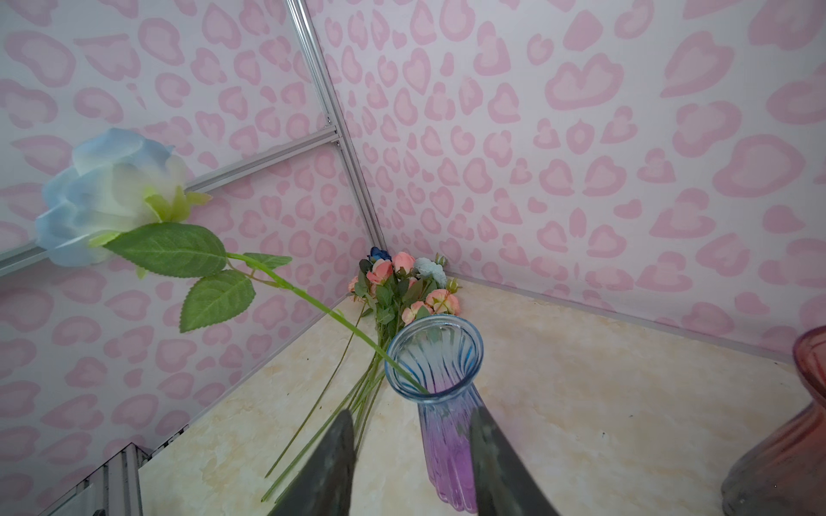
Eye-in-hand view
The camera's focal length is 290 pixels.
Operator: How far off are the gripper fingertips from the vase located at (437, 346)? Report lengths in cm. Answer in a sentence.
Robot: That's about 23.6 centimetres.
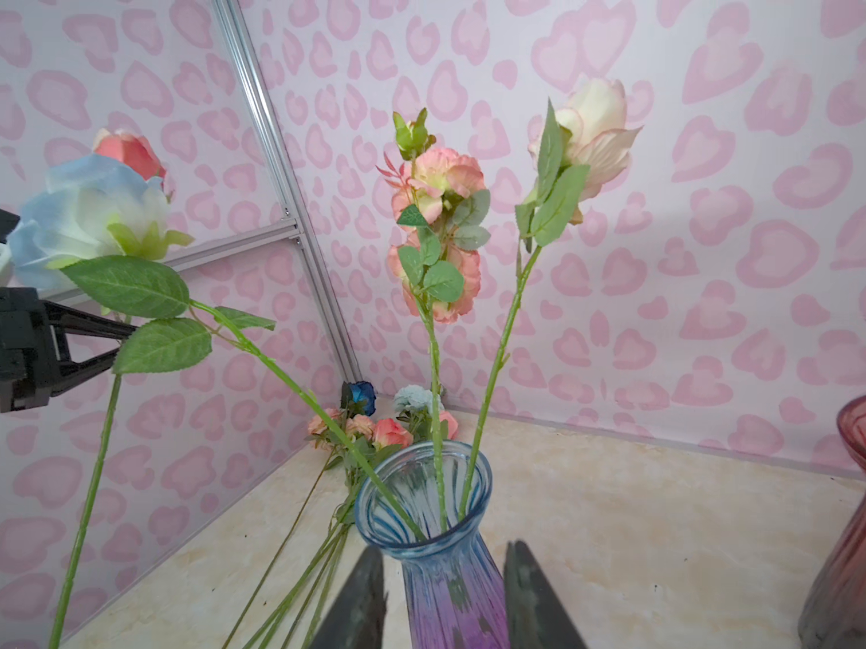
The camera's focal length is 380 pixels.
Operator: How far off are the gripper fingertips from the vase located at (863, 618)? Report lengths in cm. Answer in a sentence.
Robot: That's about 34.4 centimetres.
